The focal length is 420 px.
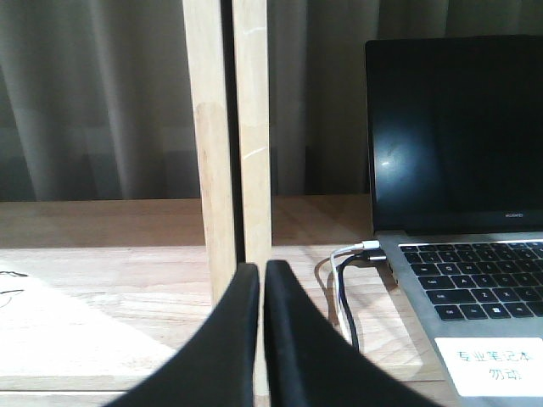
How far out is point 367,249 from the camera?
0.437 meters

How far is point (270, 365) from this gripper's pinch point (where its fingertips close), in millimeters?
35

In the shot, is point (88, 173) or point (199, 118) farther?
point (88, 173)

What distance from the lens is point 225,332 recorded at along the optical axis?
8.1 cm

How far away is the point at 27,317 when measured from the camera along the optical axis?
0.372m

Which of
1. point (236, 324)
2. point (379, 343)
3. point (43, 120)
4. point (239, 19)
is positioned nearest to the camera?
point (236, 324)

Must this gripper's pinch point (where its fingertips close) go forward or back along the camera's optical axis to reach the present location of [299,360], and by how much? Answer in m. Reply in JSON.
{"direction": "back", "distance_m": 0.049}

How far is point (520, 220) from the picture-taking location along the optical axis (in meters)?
0.466

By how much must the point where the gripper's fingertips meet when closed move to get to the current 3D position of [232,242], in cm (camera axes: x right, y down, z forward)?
(-1.6, 0.2, 12.3)

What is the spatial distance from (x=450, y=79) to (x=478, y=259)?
0.652 ft

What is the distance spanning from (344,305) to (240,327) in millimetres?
291

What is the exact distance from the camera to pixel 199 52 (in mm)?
213

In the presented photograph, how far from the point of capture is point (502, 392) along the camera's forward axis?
28.0 cm

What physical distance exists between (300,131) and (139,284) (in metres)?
0.324

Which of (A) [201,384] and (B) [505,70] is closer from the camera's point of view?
(A) [201,384]

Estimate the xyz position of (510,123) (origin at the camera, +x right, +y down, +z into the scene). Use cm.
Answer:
(27.5, -7.1, 46.8)

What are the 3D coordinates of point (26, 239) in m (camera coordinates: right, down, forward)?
(-0.276, 0.062, 0.502)

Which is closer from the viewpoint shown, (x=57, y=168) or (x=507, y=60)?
(x=507, y=60)

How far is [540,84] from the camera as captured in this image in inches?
18.48

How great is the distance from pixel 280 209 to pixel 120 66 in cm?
31.1

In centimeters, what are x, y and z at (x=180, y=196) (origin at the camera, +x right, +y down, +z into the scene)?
(-12.7, 1.4, 66.3)

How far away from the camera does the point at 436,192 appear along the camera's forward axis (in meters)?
0.465

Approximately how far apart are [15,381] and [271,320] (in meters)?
0.319

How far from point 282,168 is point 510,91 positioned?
30.7cm

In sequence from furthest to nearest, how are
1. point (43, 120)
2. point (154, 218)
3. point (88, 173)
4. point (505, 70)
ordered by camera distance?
point (88, 173) > point (43, 120) > point (154, 218) > point (505, 70)

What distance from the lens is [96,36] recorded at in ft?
1.932

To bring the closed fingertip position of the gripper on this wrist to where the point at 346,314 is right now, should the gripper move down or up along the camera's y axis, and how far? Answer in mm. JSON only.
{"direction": "down", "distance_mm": 74}
